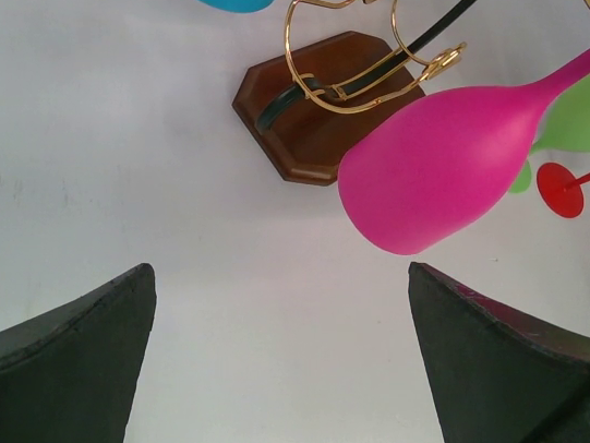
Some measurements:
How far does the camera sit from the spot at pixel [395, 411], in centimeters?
around 35.6 cm
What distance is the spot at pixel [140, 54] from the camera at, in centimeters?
around 38.4 cm
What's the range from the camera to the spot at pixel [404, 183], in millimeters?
around 229 mm
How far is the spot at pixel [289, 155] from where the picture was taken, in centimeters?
around 39.1 cm
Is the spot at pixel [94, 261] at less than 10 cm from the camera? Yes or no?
no
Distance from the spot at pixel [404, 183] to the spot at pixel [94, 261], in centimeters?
around 22.9 cm
